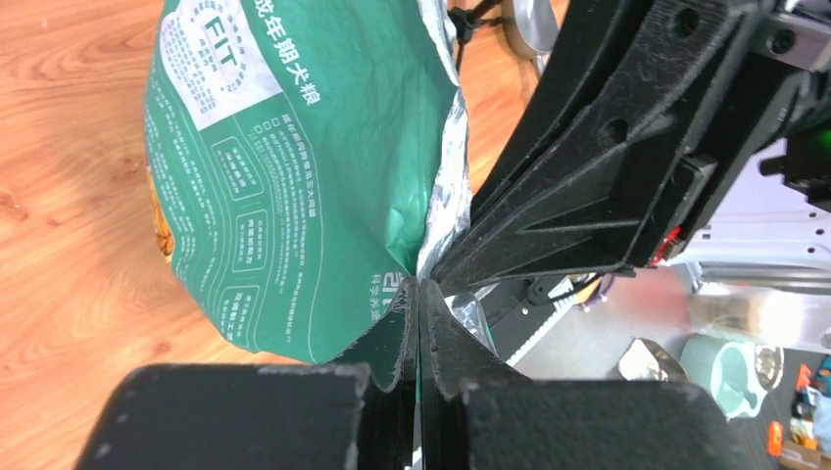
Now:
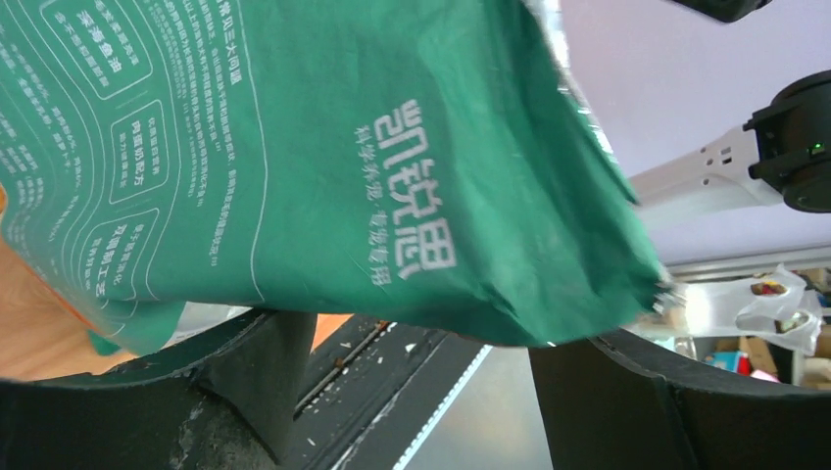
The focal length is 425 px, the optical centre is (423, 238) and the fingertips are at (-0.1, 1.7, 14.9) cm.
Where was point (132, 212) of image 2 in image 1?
[245, 284]
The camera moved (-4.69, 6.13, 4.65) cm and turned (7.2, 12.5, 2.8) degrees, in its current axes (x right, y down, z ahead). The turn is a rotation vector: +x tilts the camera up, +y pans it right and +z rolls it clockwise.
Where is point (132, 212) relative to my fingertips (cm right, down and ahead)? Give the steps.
Same point in image 1: (245, 284)
Lens distortion: small
With the camera's turn undone = (245, 284) rotated by (-7.2, -12.5, -2.8) degrees = (121, 362)
Parallax in y = 362 - 212 = 150 px
Pixels from centre = 362 - 238 = 124 px
Depth = (focal length * move down - pixels from centre * move ahead) / parallax = (425 * 6.13 - 124 * 4.65) / 150 = (2605.25 - 576.6) / 150 = 2028.65 / 150 = 13.5 cm
Right of the camera = (x - centre x) * depth / focal length = (132 - 423) * 13.5 / 425 = -9.2 cm
Down from the camera = (y - centre y) * depth / focal length = (212 - 238) * 13.5 / 425 = -0.8 cm
Offset = (right, down, depth) - fingertips = (-9.2, -0.8, 13.5) - (-0.1, 1.7, 14.9) = (-9.1, -2.5, -1.4) cm
Would the fingertips close on that exact spot? no
